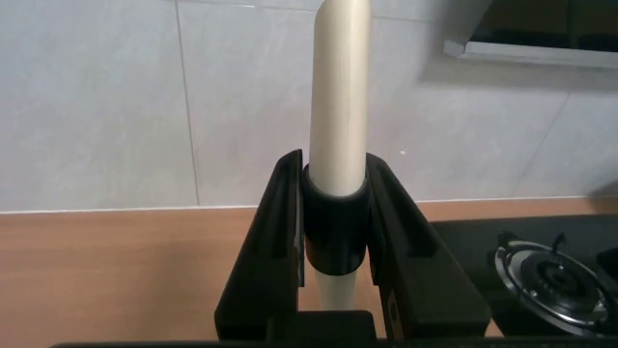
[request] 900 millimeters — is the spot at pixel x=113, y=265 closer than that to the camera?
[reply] yes
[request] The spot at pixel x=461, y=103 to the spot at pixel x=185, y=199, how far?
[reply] About 637 millimeters, straight-line.
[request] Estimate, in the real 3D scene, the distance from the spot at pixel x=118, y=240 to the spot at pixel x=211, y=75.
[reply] It's about 344 millimeters.
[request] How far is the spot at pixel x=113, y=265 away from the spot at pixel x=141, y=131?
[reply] About 241 millimeters apart.
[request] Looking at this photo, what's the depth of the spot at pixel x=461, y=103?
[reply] About 674 millimeters from the camera.
